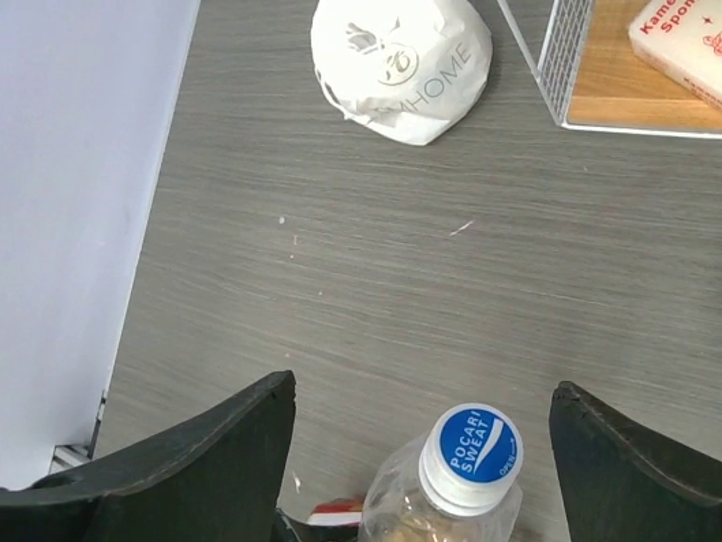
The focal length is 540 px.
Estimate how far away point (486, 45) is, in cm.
43.3
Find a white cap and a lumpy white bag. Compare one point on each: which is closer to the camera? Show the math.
White cap: at (471, 458), depth ≈ 16.0 cm
Lumpy white bag: at (401, 64), depth ≈ 39.6 cm
Comparison: 16.0 < 39.6
Answer: white cap
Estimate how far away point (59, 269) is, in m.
0.65
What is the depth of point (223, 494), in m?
0.10
